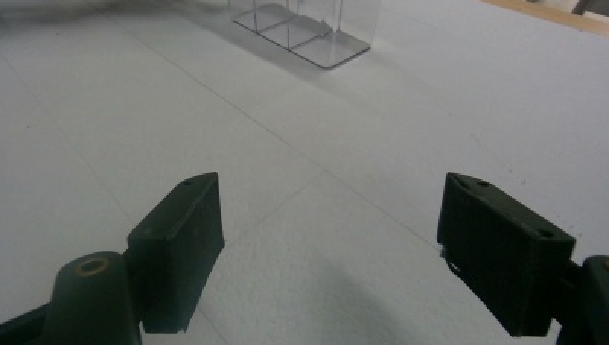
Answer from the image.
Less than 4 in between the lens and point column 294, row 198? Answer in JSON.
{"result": false}
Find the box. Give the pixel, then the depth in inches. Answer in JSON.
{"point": [302, 23], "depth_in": 9.8}
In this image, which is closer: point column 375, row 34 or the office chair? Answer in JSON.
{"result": null}
